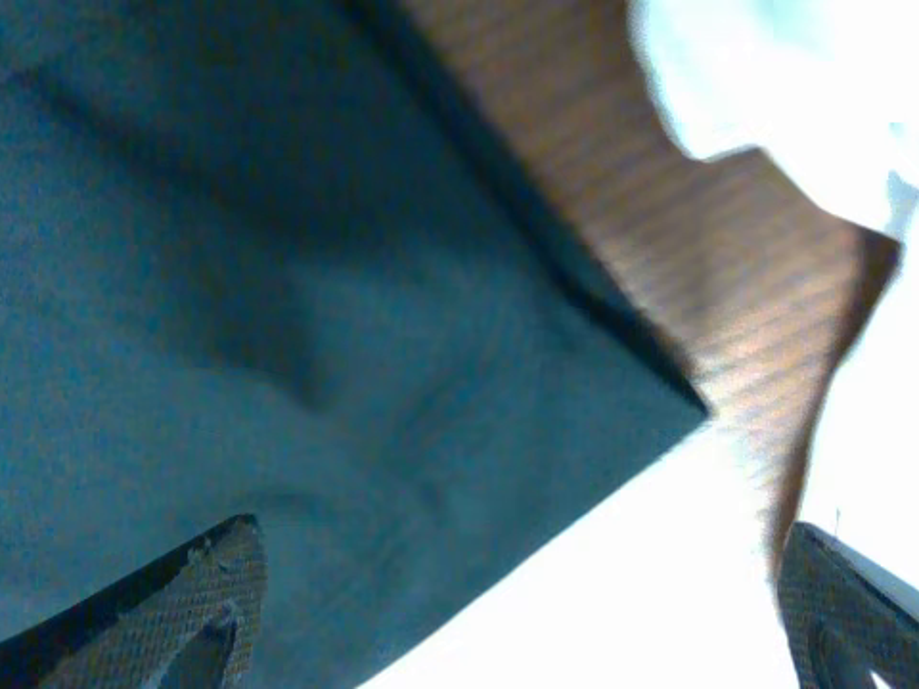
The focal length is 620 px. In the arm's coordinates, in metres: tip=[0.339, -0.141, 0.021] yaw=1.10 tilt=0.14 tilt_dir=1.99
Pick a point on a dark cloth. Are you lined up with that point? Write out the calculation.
Dark cloth: pixel (257, 316)
Where the gripper would land: (508, 460)
Error right in the picture ~ -0.046 m
Error up in the picture ~ 0.031 m
Picture right, in the arm's axes = (cos(yaw), sin(yaw)) = (cos(1.10), sin(1.10)) = (0.454, 0.891)
Picture up, in the arm's axes = (-sin(yaw), cos(yaw)) = (-0.891, 0.454)
Move = error right * picture right + error up * picture up = -0.046 * (0.454, 0.891) + 0.031 * (-0.891, 0.454) = (-0.049, -0.027) m
New position = tip + move = (0.339, -0.141) + (-0.049, -0.027) = (0.290, -0.168) m
Distance to move = sqrt((-0.049)**2 + (-0.027)**2) = 0.056 m
Lined up (within 0.02 m)? 0.056 >= 0.02, so no
